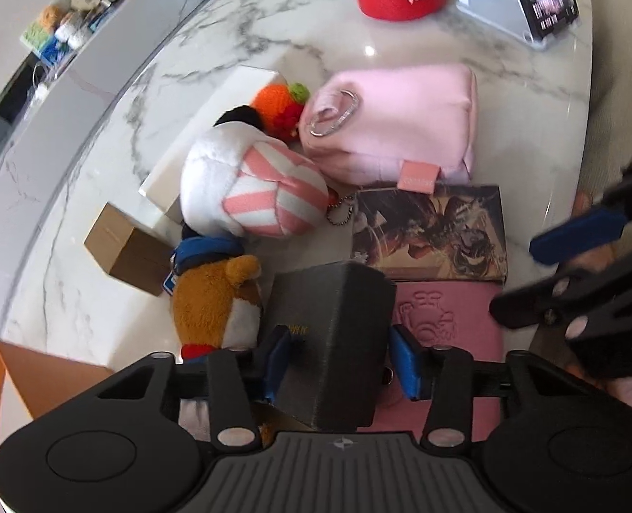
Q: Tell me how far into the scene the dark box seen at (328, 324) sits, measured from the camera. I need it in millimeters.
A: 141 mm
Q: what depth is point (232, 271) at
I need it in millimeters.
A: 189 mm
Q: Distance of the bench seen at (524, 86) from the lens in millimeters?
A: 222 mm
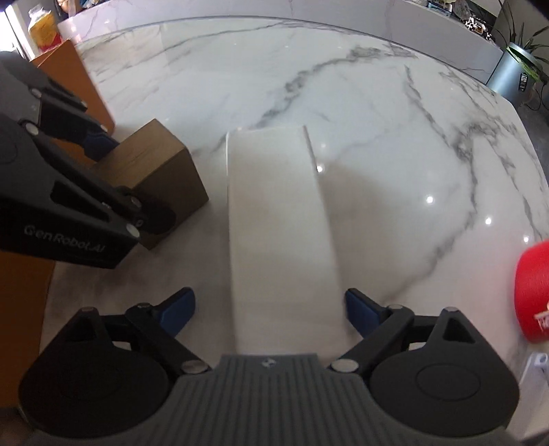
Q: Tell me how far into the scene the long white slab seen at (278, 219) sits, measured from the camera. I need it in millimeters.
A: 138 mm
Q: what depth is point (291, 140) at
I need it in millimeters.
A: 170 mm
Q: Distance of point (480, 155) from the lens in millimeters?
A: 210 mm
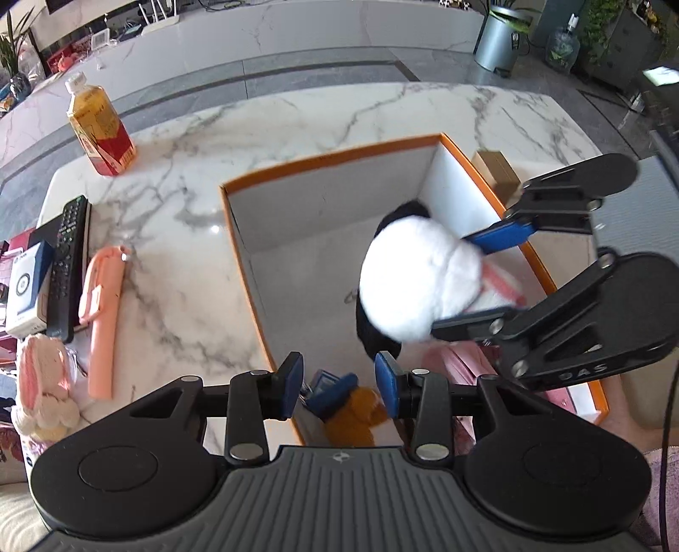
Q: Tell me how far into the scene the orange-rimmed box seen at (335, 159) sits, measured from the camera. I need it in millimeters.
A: 255 mm
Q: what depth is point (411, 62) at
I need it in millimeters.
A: 1334 mm
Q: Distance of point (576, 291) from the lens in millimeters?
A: 109 mm
